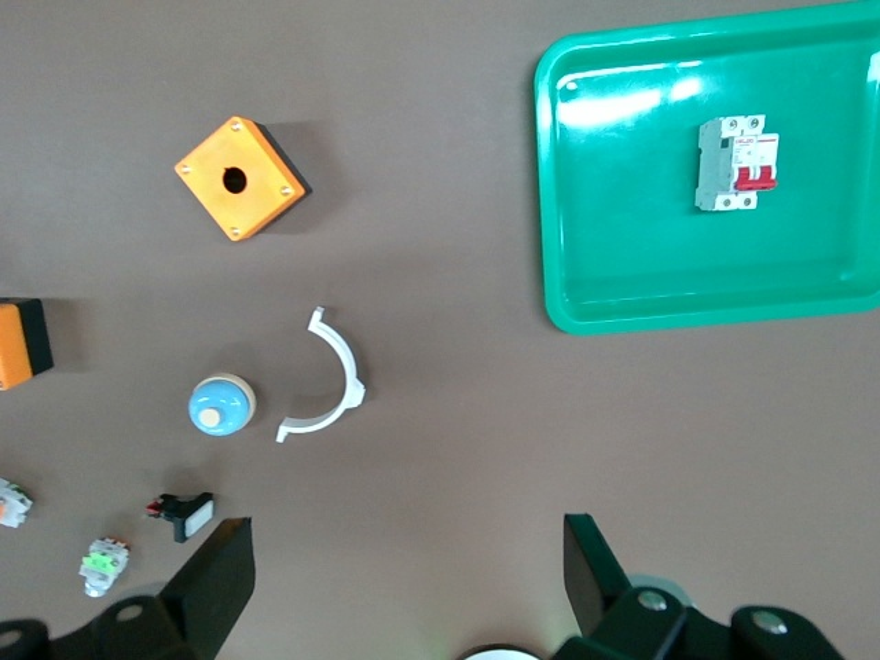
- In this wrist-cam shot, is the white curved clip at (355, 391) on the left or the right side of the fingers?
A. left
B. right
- A.
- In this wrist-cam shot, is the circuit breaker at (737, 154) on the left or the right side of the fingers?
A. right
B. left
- A.
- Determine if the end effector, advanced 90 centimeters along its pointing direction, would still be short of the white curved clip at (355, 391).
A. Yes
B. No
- B.
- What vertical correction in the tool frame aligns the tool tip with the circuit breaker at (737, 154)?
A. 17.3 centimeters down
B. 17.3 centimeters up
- B.
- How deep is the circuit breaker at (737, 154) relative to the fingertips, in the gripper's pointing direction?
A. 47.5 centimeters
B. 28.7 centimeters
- B.
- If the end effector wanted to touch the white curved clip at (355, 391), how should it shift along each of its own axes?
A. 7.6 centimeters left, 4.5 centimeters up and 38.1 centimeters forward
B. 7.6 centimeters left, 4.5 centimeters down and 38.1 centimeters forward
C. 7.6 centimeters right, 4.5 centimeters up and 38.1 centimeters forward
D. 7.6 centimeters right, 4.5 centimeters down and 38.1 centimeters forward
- B.
